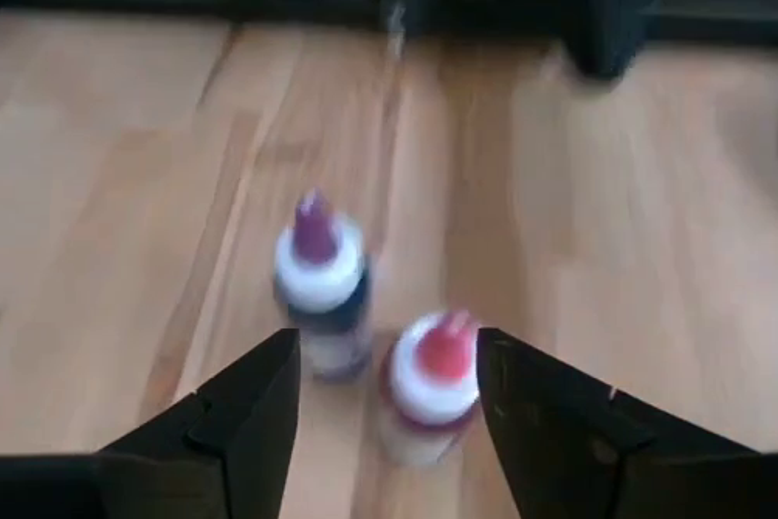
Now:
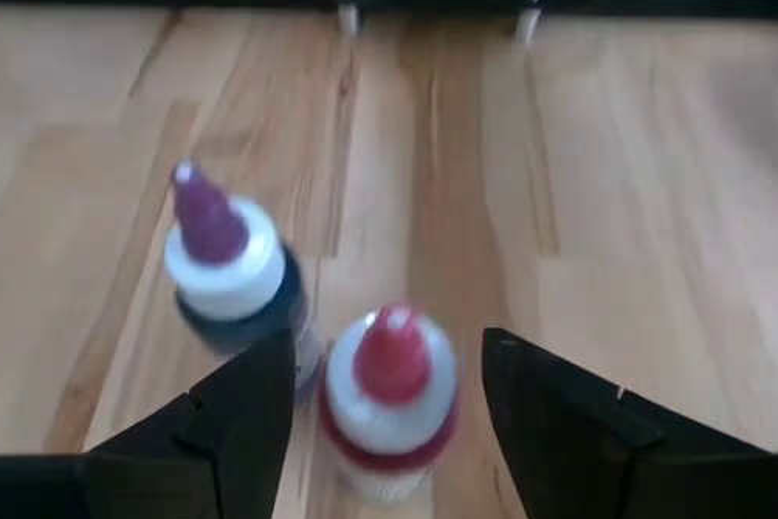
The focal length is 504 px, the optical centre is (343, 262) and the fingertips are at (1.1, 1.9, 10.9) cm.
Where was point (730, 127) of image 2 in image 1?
[734, 155]
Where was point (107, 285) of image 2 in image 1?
[187, 272]
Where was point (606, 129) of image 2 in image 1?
[622, 151]
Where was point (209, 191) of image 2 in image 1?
[322, 216]
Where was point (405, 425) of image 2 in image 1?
[447, 400]
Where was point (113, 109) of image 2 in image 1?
[185, 117]
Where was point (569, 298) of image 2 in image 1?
[581, 301]
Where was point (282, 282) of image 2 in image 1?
[358, 284]
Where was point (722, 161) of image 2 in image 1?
[724, 185]
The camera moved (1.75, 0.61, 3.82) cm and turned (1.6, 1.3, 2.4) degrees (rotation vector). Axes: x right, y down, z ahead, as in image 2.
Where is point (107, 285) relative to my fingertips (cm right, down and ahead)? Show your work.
Match in image 1: (187, 272)
Lens distortion: small
With the camera's turn undone = (187, 272) rotated by (-1.6, -1.3, -2.4) degrees = (175, 293)
Shift in x = 175 - 107 = 68 px
Pixels from centre = 175 - 343 = -168 px
Depth = (focal length · move right - pixels from centre · move ahead) / shift = (504 · 1.75 - (-168) · 3.82) / 68 = (882 - (-641.76)) / 68 = 1523.76 / 68 = 22.4 cm
Right of the camera = (x - centre x) · depth / focal length = (107 - 343) · 22.4 / 504 = -10.5 cm
Down from the camera = (y - centre y) · depth / focal length = (285 - 262) · 22.4 / 504 = 1.0 cm
From the fingertips = (right, down, depth) - fingertips = (-10.5, 1.0, 22.4) - (1.1, 1.9, 10.9) = (-11.6, -0.9, 11.5) cm
Between the fingers? no
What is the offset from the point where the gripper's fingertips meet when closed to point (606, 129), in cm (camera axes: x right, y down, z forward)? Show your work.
Match in image 1: (622, 151)
Lens distortion: small
With the camera's turn undone = (622, 151) rotated by (-1.6, -1.3, -2.4) degrees = (601, 156)
Shift in y = 156 - 129 = 27 px
Pixels from centre = 156 - 262 = -106 px
Depth = (focal length · move down - pixels from centre · move ahead) / shift = (504 · 0.61 - (-106) · 3.82) / 27 = (307.44 - (-404.92)) / 27 = 712.36 / 27 = 26.4 cm
Right of the camera ≈ 13.9 cm
Down from the camera ≈ -7.1 cm
From the fingertips = (right, down, depth) - fingertips = (13.9, -7.1, 26.4) - (1.1, 1.9, 10.9) = (12.8, -9.0, 15.5) cm
Between the fingers? no
